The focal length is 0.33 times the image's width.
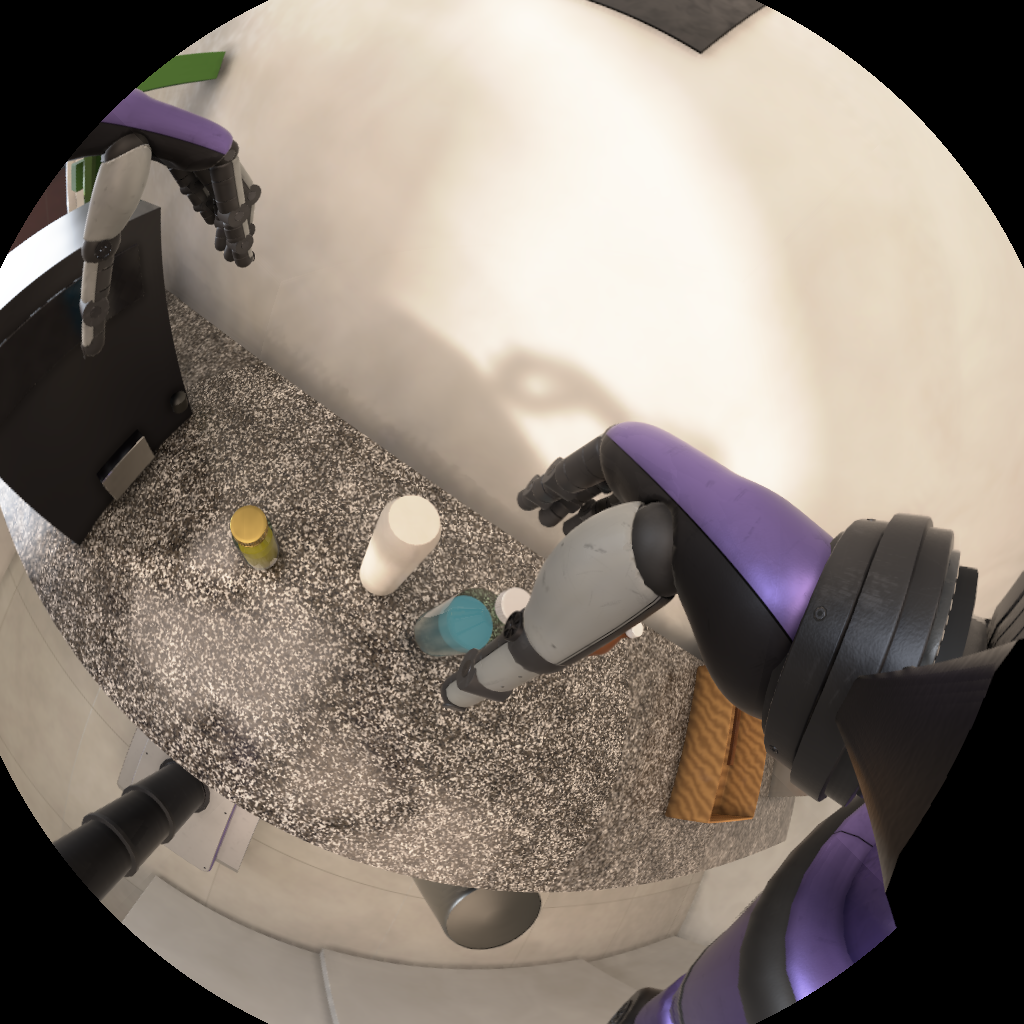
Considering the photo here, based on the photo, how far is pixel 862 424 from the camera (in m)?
0.345

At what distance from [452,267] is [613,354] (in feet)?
0.966

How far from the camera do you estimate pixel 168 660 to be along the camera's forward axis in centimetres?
31.7

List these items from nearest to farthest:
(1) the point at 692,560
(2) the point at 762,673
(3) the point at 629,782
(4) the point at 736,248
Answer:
(2) the point at 762,673 < (1) the point at 692,560 < (4) the point at 736,248 < (3) the point at 629,782

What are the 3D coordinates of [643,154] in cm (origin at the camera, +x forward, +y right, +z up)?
(23.3, 16.4, 44.6)

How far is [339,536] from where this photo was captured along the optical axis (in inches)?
22.76

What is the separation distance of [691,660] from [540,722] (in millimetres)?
602

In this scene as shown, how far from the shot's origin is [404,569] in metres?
0.438

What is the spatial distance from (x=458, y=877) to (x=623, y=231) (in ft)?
3.592

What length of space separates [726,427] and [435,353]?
1.764 feet

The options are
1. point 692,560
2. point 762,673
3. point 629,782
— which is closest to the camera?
point 762,673

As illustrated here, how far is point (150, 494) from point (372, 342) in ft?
1.819

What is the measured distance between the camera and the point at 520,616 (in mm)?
165

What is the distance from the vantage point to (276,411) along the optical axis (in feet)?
1.958

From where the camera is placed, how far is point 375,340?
59.9 cm

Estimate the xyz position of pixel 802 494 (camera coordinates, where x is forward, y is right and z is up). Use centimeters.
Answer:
(49.7, 56.7, 3.4)

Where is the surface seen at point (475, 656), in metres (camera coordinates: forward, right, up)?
(0.198, -0.023, -0.089)

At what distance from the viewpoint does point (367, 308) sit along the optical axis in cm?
54.4

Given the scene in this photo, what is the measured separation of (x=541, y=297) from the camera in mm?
446

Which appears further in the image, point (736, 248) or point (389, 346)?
point (389, 346)

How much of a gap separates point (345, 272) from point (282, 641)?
0.680 m

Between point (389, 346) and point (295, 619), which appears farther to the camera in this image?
point (389, 346)

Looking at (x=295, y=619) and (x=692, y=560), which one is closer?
(x=692, y=560)
